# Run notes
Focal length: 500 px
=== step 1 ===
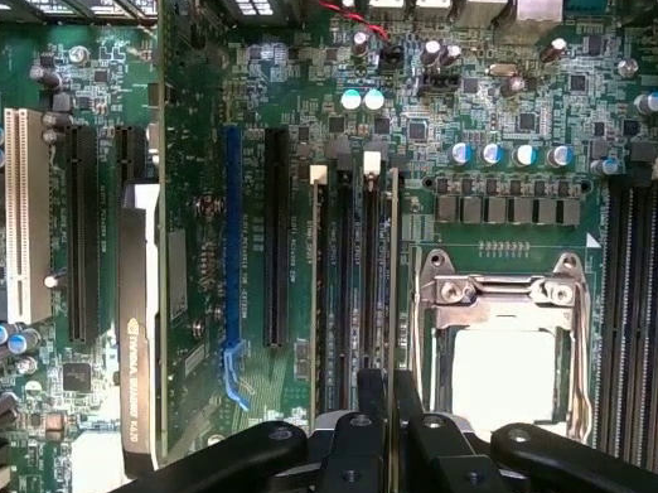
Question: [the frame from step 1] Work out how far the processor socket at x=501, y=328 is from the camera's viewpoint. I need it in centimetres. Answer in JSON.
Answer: {"result_cm": 20.5}

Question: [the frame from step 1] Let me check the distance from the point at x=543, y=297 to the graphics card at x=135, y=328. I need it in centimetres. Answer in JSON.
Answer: {"result_cm": 15.8}

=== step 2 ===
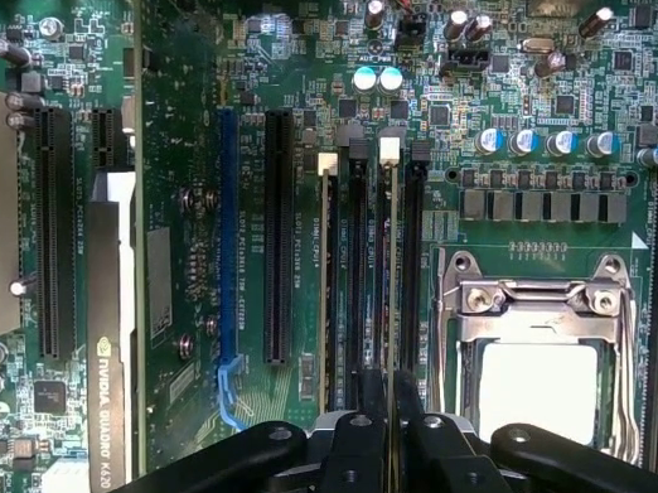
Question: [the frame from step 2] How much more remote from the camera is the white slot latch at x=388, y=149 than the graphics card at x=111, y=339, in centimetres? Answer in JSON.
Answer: {"result_cm": 4.3}

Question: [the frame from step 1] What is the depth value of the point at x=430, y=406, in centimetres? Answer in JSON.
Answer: {"result_cm": 21.0}

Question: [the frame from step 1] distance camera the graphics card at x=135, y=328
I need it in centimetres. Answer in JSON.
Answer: {"result_cm": 14.5}

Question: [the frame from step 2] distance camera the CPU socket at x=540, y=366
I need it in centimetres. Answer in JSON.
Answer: {"result_cm": 17.8}

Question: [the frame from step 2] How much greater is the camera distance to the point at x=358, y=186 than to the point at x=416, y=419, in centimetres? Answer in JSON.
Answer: {"result_cm": 5.8}

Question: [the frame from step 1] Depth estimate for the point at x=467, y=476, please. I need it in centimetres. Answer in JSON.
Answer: {"result_cm": 8.5}

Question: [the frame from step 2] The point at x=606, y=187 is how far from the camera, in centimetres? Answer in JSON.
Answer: {"result_cm": 17.7}

